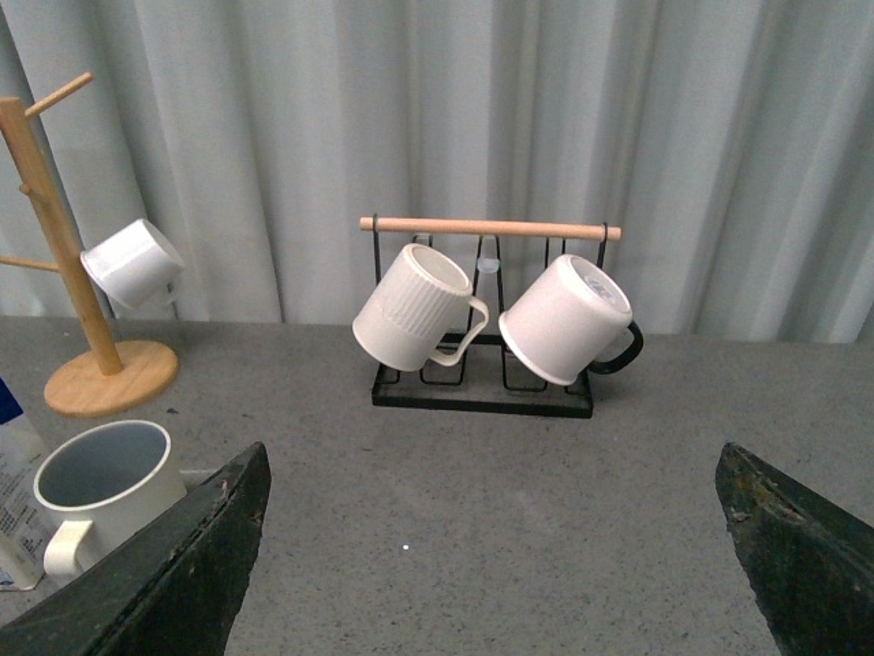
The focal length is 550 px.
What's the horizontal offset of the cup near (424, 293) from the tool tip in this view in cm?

2.2 cm to the left.

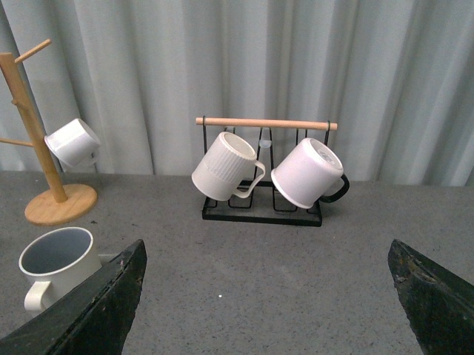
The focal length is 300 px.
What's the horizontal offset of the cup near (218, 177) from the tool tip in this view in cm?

4.2 cm to the left.

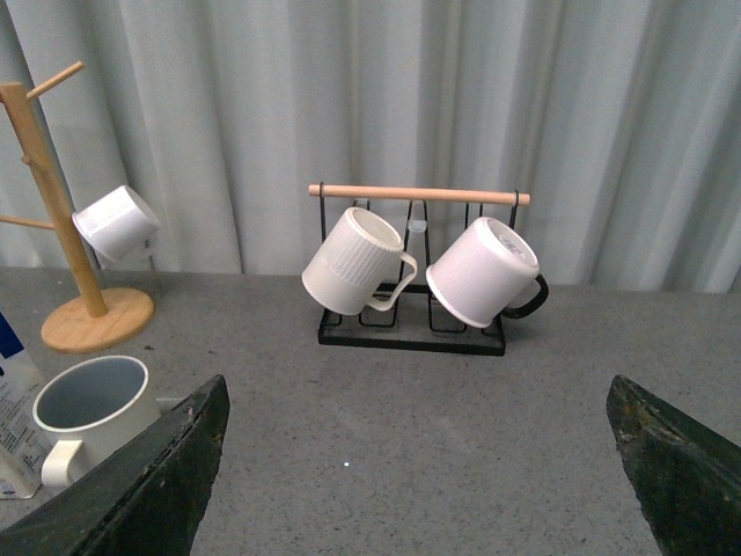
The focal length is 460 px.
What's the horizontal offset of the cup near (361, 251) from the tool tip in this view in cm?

1.9 cm to the left.

